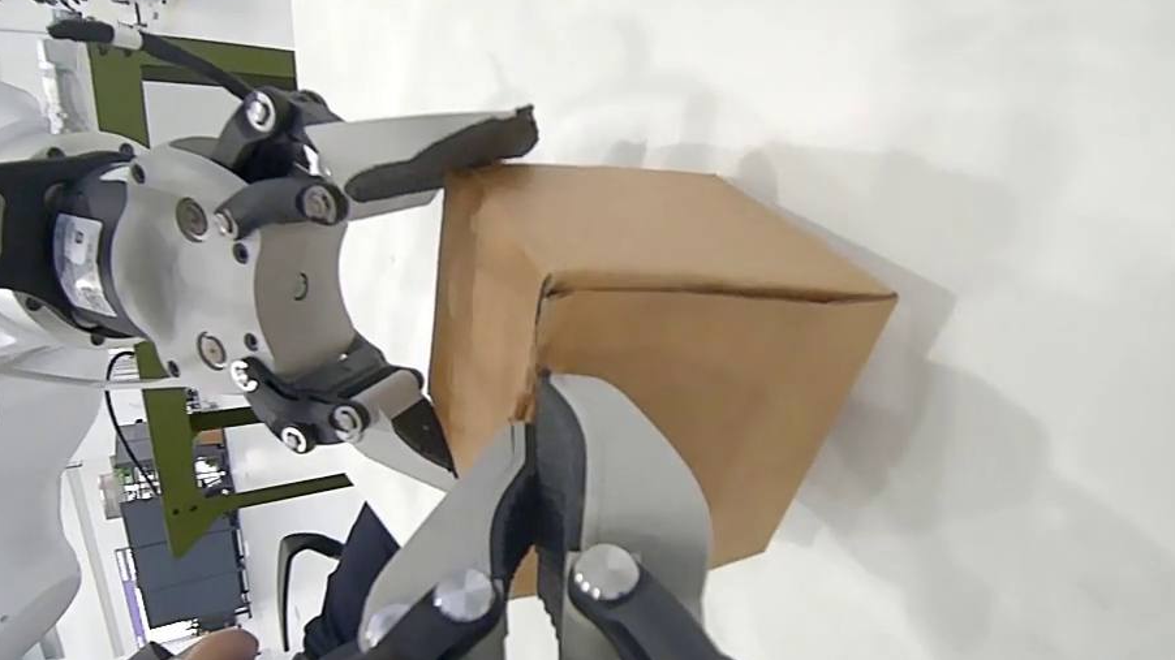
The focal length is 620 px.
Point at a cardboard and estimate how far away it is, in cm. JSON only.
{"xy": [672, 287], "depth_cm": 12.1}
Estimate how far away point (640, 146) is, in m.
0.217
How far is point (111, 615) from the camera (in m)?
4.701
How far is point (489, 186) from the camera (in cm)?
15.0
